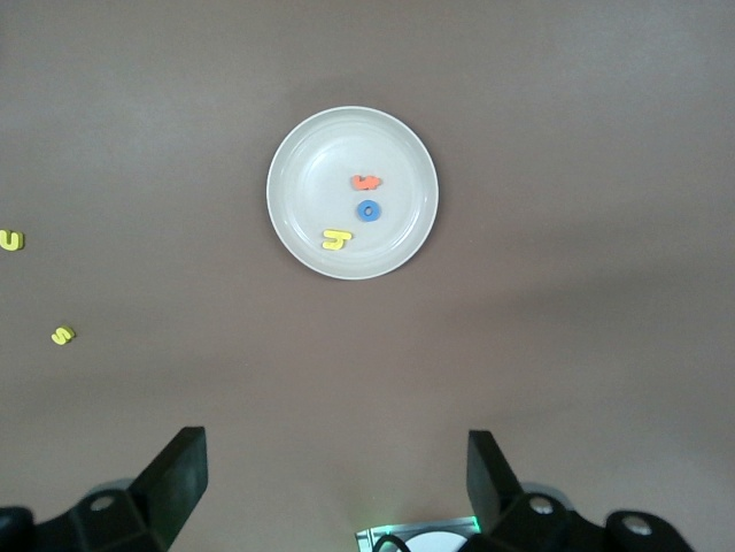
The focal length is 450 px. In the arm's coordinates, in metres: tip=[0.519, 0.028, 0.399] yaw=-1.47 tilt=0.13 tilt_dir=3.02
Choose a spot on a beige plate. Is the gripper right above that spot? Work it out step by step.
Beige plate: pixel (304, 174)
Spot straight below the gripper: (367, 249)
Gap right in the picture ≈ -0.072 m
Gap up in the picture ≈ 0.092 m
Picture right, in the arm's axes = (cos(yaw), sin(yaw)) = (cos(-1.47), sin(-1.47)) = (0.101, -0.995)
Picture up, in the arm's axes = (-sin(yaw), cos(yaw)) = (0.995, 0.101)
Move = gap right × picture right + gap up × picture up = -0.072 × (0.101, -0.995) + 0.092 × (0.995, 0.101) = (0.084, 0.081) m
New position = tip + move = (0.519, 0.028) + (0.084, 0.081) = (0.603, 0.109) m
Length of the move = √(0.084² + 0.081²) = 0.117 m
Lined up (within 0.02 m)? 0.117 ≥ 0.02, so no
